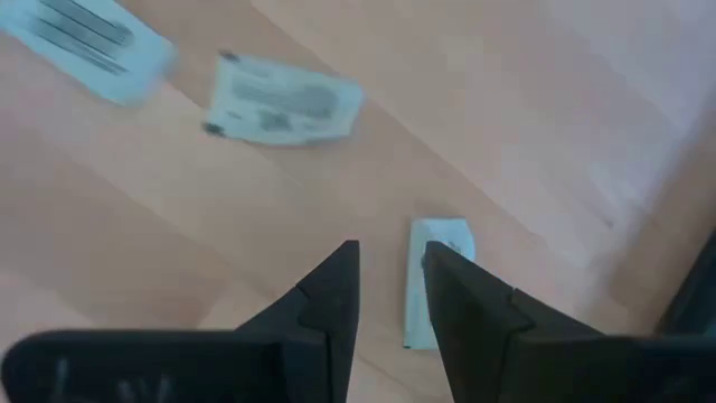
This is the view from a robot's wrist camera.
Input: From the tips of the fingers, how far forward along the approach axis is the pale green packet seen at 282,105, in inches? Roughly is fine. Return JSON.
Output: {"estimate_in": 2}
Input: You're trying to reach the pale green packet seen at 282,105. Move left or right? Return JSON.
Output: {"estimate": "left"}
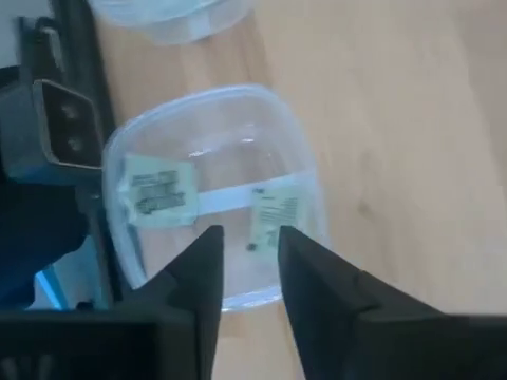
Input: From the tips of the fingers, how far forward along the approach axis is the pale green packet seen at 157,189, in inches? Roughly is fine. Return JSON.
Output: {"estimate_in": 2}
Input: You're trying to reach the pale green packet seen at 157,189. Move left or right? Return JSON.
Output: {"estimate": "left"}
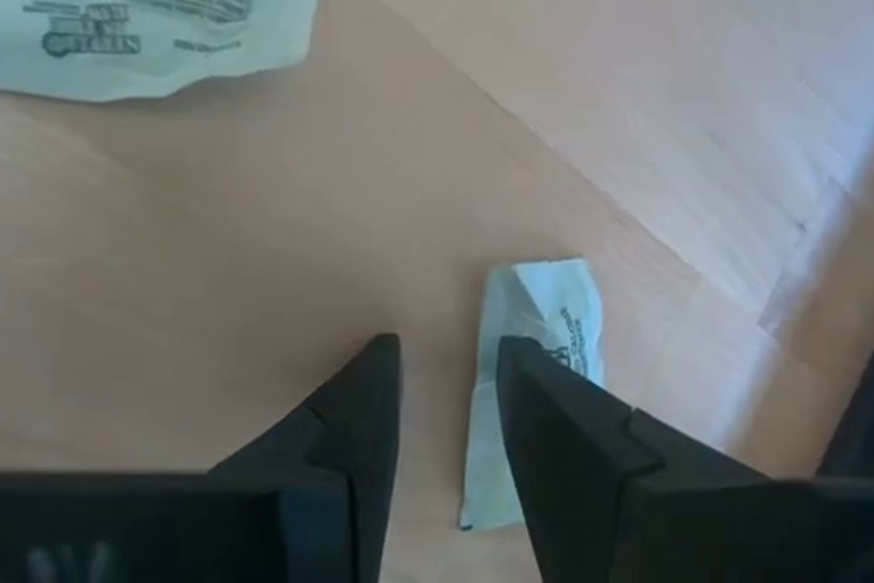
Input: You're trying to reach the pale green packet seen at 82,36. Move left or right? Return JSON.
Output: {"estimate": "left"}
